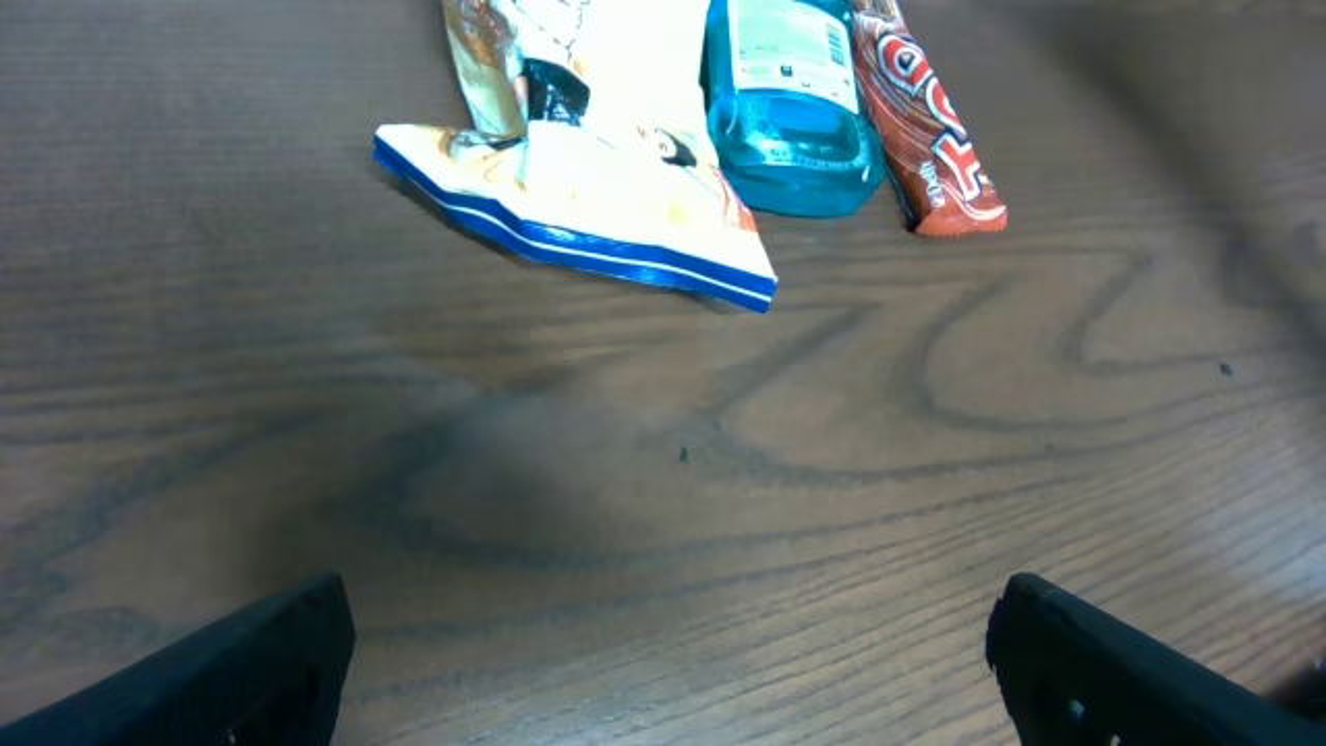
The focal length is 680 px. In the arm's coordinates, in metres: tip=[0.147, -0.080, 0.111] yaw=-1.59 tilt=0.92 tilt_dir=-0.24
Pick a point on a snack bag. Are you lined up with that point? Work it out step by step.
Snack bag: at (583, 179)
Where the gripper would land if it went straight down: (548, 650)
Gap right in the image ≈ -0.007 m (measured parallel to the ground, though from here the point appears right of the landing spot)
Gap up in the image ≈ 0.142 m
Image right, in the arm's axes = (cos(yaw), sin(yaw)) = (cos(-1.59), sin(-1.59)) = (-0.019, -1.000)
Image up, in the arm's axes = (-sin(yaw), cos(yaw)) = (1.000, -0.019)
Move = gap right * image right + gap up * image up = -0.007 * (-0.019, -1.000) + 0.142 * (1.000, -0.019) = (0.142, 0.004) m
New position = tip + move = (0.147, -0.080) + (0.142, 0.004) = (0.289, -0.076) m
Length of the move = sqrt(0.142^2 + 0.004^2) = 0.142 m
Lined up (within 0.02 m)? 0.142 >= 0.02, so no
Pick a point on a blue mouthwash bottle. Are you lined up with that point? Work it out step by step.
Blue mouthwash bottle: at (794, 135)
Where the gripper would land if it went straight down: (548, 650)
Gap right in the image ≈ 0.077 m
Gap up in the image ≈ 0.193 m
Image right, in the arm's axes = (cos(yaw), sin(yaw)) = (cos(-1.59), sin(-1.59)) = (-0.019, -1.000)
Image up, in the arm's axes = (-sin(yaw), cos(yaw)) = (1.000, -0.019)
Move = gap right * image right + gap up * image up = 0.077 * (-0.019, -1.000) + 0.193 * (1.000, -0.019) = (0.192, -0.081) m
New position = tip + move = (0.147, -0.080) + (0.192, -0.081) = (0.339, -0.161) m
Length of the move = sqrt(0.192^2 + (-0.081)^2) = 0.208 m
Lined up (within 0.02 m)? 0.208 >= 0.02, so no
